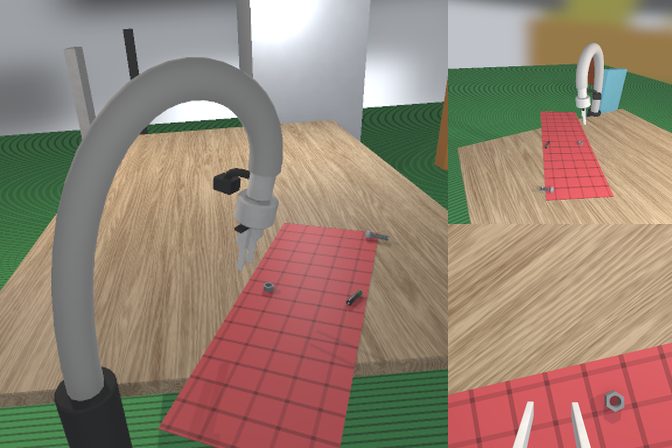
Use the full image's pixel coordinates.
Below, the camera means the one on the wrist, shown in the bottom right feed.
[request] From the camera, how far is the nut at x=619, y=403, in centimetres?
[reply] about 20.7 centimetres
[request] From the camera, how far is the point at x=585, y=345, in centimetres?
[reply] about 22.3 centimetres
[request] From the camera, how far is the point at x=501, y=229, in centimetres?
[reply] about 24.6 centimetres
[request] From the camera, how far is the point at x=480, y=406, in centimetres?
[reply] about 21.6 centimetres
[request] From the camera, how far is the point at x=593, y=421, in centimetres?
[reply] about 21.1 centimetres
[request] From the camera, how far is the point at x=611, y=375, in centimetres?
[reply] about 21.7 centimetres
